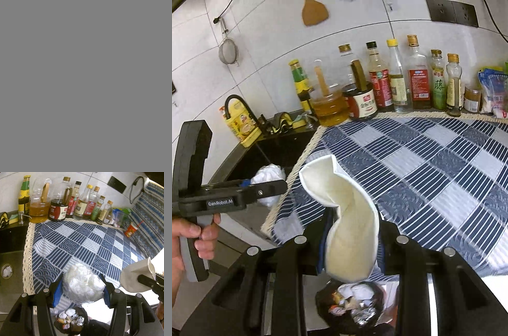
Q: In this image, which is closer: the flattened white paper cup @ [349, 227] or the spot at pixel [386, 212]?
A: flattened white paper cup @ [349, 227]
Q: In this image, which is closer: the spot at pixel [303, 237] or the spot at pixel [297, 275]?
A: spot at pixel [297, 275]
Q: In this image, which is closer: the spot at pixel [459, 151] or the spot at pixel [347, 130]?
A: spot at pixel [459, 151]
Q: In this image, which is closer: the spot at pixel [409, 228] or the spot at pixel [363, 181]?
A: spot at pixel [409, 228]
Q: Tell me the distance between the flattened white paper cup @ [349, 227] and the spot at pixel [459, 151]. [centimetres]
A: 35.1
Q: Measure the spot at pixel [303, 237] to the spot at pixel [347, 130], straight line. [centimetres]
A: 44.2
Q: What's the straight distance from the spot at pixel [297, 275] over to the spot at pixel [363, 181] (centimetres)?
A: 28.6
